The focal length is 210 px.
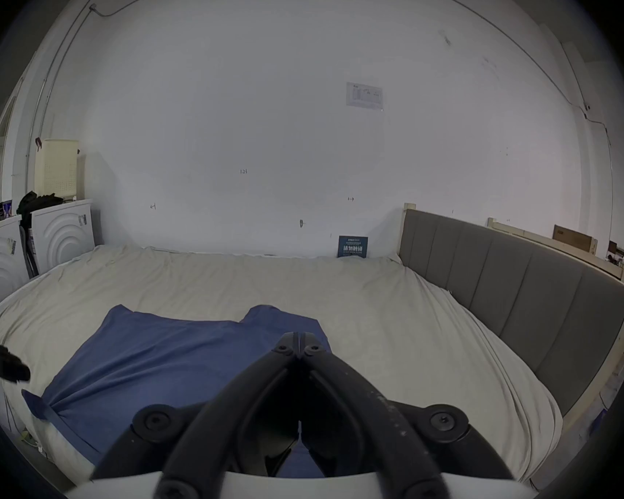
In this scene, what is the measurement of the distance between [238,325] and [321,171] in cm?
89.3

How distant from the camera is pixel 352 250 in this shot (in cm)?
121.1

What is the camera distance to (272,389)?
0.06m

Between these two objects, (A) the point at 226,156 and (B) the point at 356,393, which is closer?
(B) the point at 356,393

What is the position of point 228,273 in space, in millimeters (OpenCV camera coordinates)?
(-350, 103, 820)

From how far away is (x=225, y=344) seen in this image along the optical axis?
42.7 cm

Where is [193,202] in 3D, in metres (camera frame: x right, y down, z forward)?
(-0.701, -0.277, 1.071)

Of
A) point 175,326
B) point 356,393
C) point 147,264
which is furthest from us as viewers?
point 147,264

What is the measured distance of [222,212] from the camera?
1.10m

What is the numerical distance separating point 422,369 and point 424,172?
3.726ft

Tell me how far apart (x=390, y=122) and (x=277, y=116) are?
2.150ft

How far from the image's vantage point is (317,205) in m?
1.13

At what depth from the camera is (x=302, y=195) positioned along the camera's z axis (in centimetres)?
111.2

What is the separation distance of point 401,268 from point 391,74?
3.885ft

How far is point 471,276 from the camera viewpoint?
54.1 centimetres

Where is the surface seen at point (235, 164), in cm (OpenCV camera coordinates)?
(-42.5, -47.4, 103.5)

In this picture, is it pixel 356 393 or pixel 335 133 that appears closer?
pixel 356 393

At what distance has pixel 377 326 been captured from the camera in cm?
52.9

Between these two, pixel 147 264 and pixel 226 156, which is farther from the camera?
pixel 226 156

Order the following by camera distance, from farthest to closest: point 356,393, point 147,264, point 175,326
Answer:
point 147,264
point 175,326
point 356,393

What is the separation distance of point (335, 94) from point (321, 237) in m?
0.84

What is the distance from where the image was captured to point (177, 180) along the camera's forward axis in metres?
1.02

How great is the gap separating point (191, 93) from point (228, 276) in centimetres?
113.7
